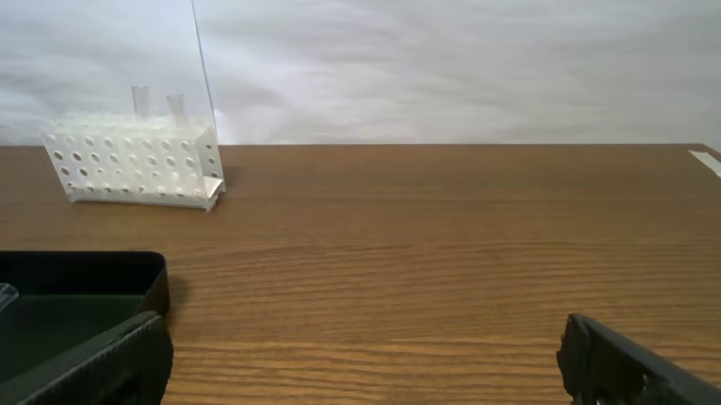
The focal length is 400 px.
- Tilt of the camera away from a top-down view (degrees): 59°
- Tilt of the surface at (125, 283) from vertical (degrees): 6°
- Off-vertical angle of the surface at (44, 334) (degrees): 89°
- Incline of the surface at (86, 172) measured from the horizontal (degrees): 90°
